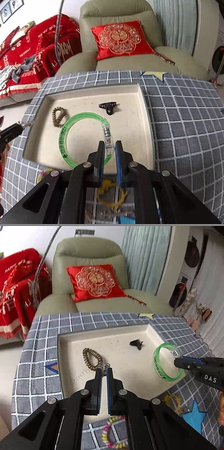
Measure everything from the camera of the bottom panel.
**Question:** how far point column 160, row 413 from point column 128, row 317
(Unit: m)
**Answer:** roughly 0.390 metres

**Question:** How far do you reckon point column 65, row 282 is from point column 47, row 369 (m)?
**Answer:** roughly 0.825 metres

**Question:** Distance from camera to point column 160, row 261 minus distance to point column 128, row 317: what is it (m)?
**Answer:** roughly 0.328 metres

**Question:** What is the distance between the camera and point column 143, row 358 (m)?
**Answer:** roughly 0.274 metres

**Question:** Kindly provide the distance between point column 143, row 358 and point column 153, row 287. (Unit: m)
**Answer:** roughly 0.949 metres

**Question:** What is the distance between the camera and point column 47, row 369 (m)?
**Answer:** roughly 0.206 metres

